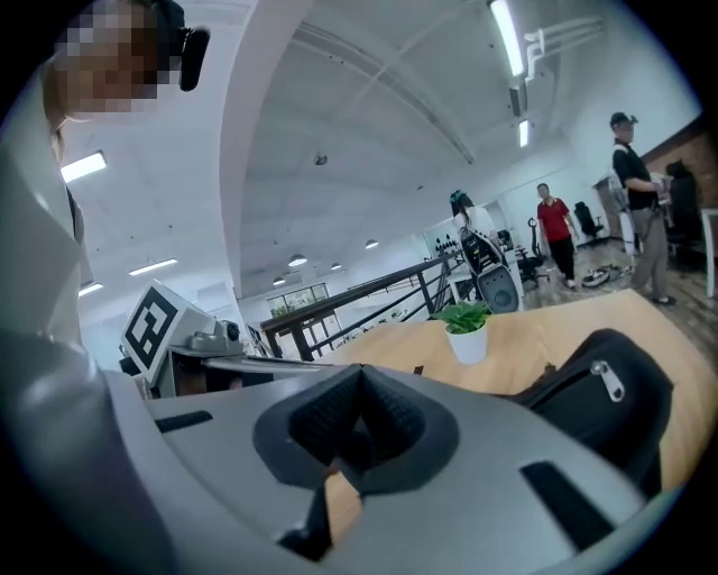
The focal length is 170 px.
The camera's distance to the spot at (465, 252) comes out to 1.37 metres.
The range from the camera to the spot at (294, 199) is 3.83 metres.
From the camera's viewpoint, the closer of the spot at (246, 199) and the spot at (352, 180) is the spot at (246, 199).
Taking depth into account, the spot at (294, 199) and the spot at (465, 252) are 4.00 metres apart.
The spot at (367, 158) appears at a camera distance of 3.31 metres.
